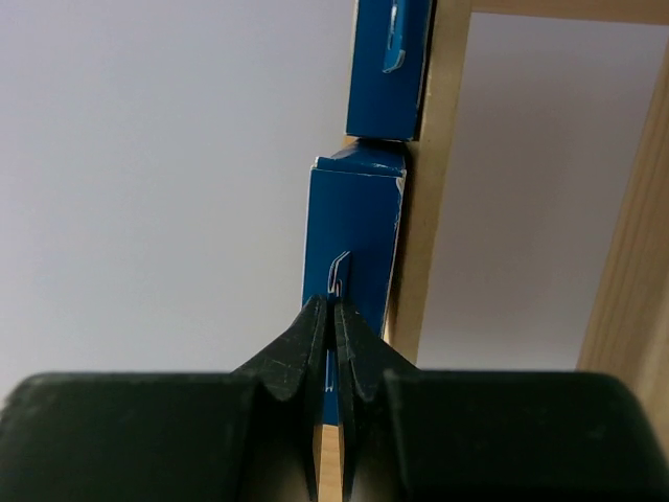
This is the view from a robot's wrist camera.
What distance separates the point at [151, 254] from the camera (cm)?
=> 48.9 cm
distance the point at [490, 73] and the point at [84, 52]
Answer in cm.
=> 42.6 cm
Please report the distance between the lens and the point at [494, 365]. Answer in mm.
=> 495 mm
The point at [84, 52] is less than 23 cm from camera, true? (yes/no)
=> no
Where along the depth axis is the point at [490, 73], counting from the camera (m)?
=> 0.411 m
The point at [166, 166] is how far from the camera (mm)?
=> 458 mm
